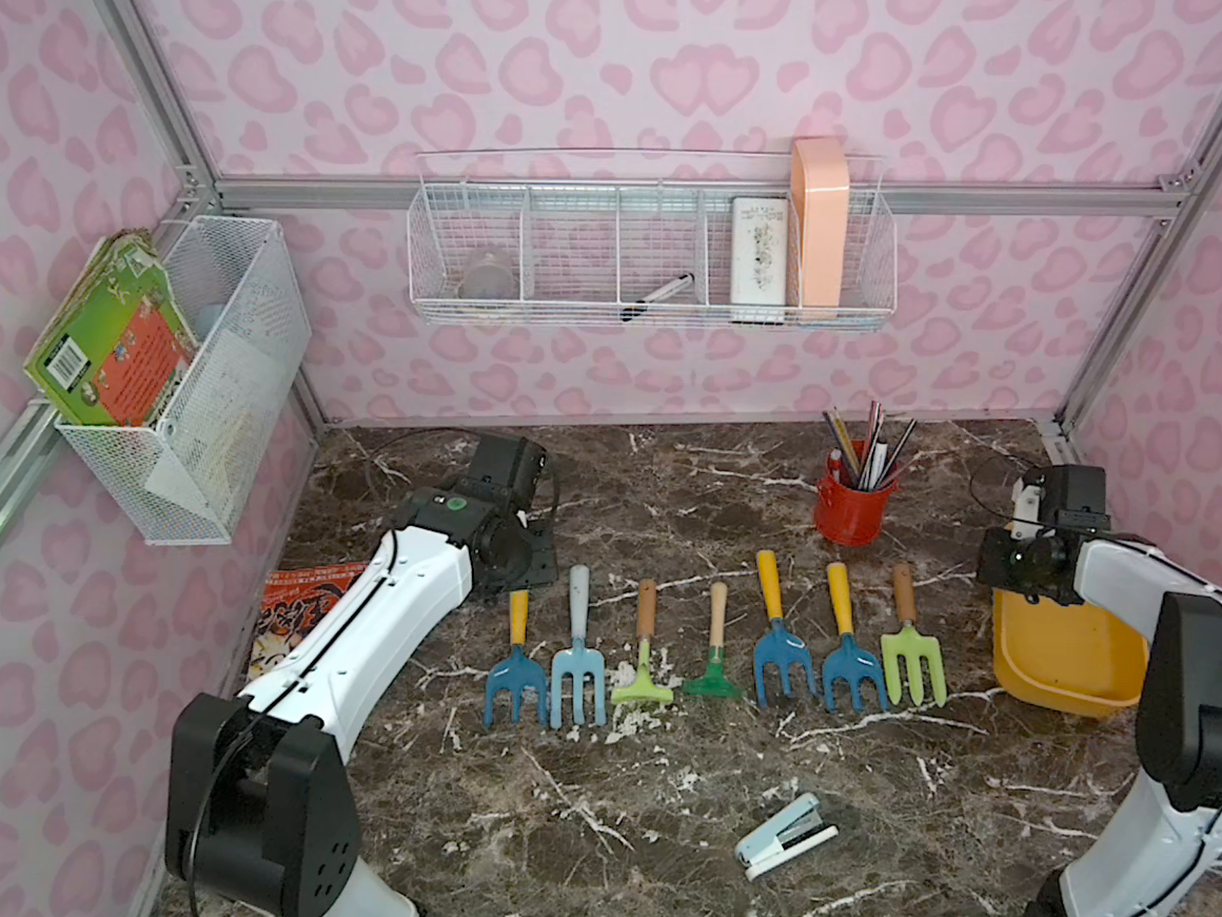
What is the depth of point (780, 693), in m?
0.942
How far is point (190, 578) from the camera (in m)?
0.962
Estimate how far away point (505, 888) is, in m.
0.811
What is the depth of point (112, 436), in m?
0.699
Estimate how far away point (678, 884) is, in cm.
81.3
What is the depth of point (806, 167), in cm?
83.5
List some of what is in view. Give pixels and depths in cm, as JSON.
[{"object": "white handle lightblue fork", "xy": [578, 661], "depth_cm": 97.2}, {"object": "yellow handle teal fork", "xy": [513, 671], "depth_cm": 96.4}, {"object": "wood handle lime fork", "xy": [909, 643], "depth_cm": 98.5}, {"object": "yellow handle blue fork", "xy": [779, 646], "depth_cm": 97.9}, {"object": "white blue stapler", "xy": [799, 826], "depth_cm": 83.0}, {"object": "grey round object on shelf", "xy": [486, 280], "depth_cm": 97.9}]
